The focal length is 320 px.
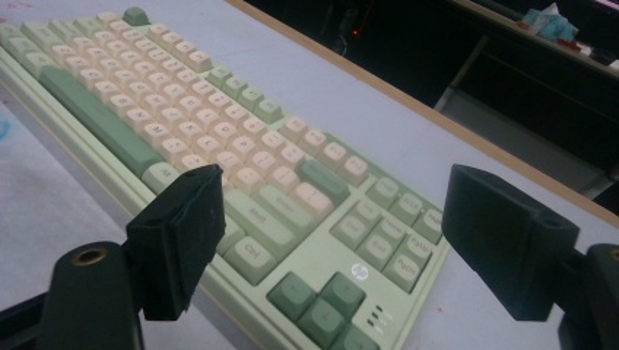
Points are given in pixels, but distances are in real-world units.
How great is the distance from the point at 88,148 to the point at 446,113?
5.483 feet

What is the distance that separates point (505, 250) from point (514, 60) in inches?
64.06

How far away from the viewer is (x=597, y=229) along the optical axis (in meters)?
0.35

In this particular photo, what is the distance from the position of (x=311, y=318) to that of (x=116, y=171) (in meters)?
0.14

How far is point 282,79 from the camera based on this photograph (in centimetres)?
38.2

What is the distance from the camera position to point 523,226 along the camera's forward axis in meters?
0.07

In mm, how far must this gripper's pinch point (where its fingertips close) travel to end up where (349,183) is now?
117

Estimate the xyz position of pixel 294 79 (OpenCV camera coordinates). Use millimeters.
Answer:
(-18, -118, 391)

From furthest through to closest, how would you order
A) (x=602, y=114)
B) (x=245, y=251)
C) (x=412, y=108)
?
(x=602, y=114), (x=412, y=108), (x=245, y=251)

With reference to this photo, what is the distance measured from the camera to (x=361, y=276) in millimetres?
179

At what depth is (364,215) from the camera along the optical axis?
0.661ft

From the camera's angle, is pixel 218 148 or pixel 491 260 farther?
pixel 218 148

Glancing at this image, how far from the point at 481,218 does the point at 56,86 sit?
0.856 feet

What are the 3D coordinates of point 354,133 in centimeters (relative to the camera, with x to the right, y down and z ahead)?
(4.8, -4.4, 34.0)

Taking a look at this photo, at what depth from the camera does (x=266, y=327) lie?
149 millimetres

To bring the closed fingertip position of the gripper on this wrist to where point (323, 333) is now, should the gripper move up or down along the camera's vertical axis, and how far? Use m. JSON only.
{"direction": "down", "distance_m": 0.066}

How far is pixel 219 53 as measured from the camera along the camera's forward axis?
38.3 cm

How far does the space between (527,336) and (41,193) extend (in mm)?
322

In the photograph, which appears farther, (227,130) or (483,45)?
(483,45)

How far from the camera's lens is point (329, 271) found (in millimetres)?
176

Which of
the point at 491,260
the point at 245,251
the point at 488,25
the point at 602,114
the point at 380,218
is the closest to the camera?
the point at 491,260

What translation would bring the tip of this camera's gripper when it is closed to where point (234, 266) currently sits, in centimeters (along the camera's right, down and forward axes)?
(-4.7, 4.1, 5.1)

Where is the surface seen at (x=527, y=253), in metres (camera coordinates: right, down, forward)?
(0.050, 0.018, 0.071)

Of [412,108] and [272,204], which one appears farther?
[412,108]

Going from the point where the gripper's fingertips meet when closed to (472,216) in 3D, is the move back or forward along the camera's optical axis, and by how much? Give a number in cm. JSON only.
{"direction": "back", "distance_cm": 2.4}

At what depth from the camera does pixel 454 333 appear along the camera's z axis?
0.653 ft
